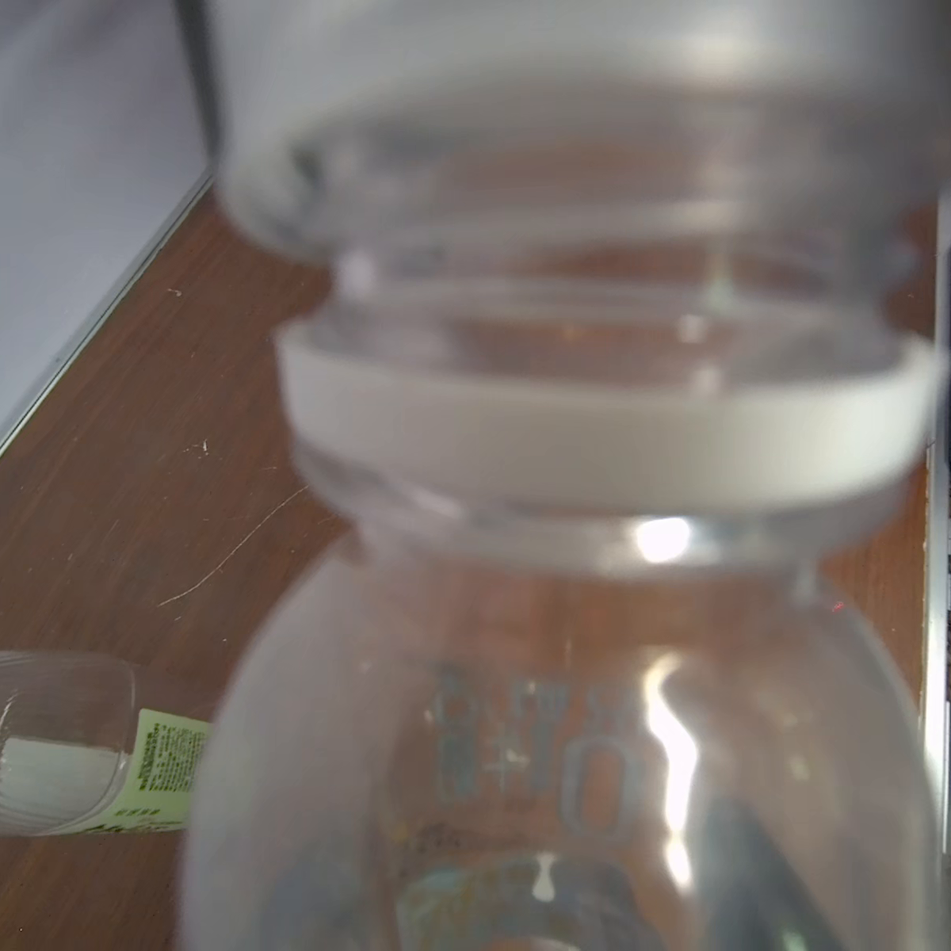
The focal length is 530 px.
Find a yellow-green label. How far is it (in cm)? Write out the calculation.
Position in the image: (148, 807)
Edges: (119, 832), (150, 710)
Apparent size = √((150 − 119)² + (832 − 710)²) = 126 px
Real size ≈ 5.3 cm
Depth = focal length × real size / apparent size = 530 × 5.3 / 126 = 22.3 cm
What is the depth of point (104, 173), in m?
0.506
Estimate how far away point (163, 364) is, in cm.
47.4
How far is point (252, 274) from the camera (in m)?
0.514
